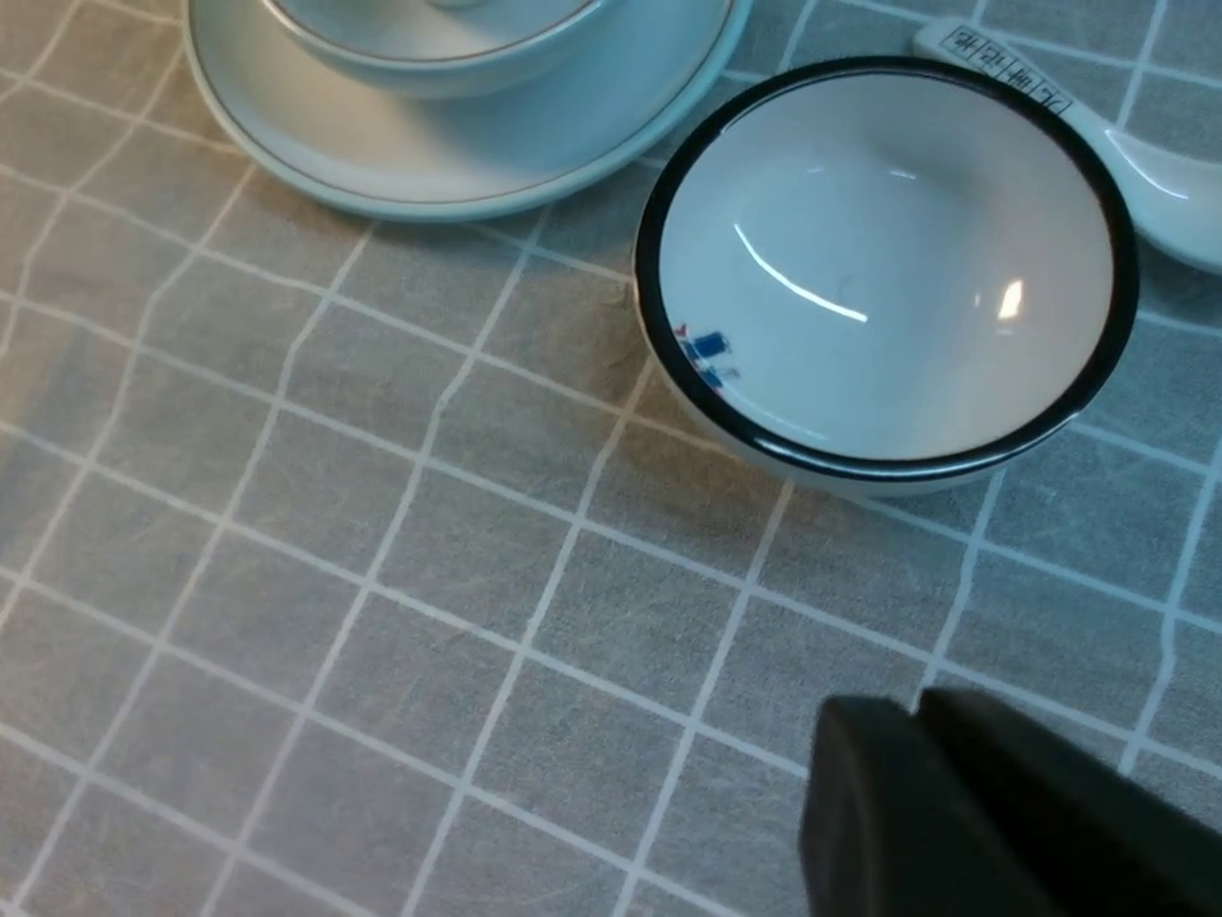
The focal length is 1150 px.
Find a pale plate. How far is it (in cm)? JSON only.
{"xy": [392, 157], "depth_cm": 35.6}
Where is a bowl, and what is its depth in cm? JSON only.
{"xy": [885, 250], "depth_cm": 30.5}
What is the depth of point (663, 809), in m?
0.29
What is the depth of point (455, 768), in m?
0.31
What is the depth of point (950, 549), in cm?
30.4
